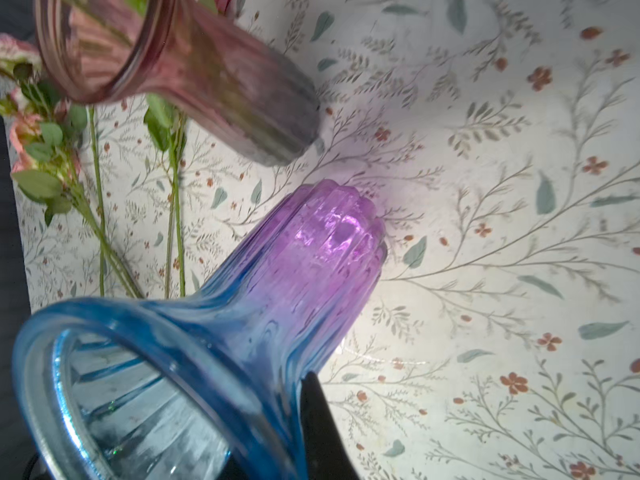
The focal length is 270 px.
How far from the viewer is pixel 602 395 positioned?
0.832 ft

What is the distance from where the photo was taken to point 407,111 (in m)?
0.277

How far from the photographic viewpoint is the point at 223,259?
35.8 centimetres

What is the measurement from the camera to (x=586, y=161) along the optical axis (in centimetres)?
24.3

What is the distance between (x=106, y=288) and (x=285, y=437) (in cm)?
52.5

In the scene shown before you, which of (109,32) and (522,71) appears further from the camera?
(522,71)

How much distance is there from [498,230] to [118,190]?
52.2 centimetres

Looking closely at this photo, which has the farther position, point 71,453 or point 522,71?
point 522,71

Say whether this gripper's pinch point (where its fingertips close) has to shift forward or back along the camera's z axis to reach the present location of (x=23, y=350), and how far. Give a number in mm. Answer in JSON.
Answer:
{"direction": "back", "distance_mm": 25}

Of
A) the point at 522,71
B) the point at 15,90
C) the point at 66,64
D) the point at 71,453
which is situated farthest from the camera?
the point at 15,90

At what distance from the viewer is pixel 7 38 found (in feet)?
1.222

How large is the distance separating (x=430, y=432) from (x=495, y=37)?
356mm

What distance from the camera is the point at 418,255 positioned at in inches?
11.25

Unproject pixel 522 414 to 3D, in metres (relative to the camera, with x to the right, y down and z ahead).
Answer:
(0.181, 0.147, 0.271)

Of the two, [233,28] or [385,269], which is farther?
[385,269]

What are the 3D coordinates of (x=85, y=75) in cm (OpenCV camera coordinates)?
(-12.7, -8.4, 13.0)

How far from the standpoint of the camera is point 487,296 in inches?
10.66

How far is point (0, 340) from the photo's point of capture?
51.4cm

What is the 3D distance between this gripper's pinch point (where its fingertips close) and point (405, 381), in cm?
24.6

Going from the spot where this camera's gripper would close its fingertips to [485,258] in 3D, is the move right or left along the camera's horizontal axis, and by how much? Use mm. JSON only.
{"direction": "right", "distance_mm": 163}

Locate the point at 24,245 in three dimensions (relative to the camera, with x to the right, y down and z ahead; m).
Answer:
(-0.648, 0.011, 0.516)

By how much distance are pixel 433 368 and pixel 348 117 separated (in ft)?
0.850

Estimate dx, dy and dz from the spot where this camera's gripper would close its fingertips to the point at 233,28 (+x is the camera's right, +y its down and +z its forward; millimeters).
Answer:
(-46, -182, 78)

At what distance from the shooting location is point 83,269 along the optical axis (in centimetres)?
45.6

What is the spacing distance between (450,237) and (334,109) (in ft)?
0.568

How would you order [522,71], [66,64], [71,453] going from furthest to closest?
[522,71]
[66,64]
[71,453]

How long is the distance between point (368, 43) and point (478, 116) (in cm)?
12.9
